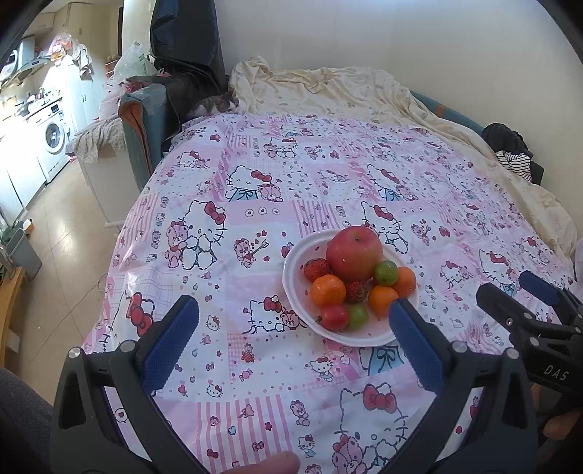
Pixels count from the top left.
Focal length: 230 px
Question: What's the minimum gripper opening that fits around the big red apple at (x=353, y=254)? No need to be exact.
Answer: Approx. 8 cm.

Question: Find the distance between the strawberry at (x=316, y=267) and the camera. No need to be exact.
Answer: Approx. 30 cm.

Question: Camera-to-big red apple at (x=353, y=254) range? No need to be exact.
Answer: Approx. 28 cm.

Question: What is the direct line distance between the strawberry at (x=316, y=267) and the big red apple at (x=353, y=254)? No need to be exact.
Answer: Approx. 5 cm.

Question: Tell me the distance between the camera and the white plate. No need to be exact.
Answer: Approx. 25 cm.

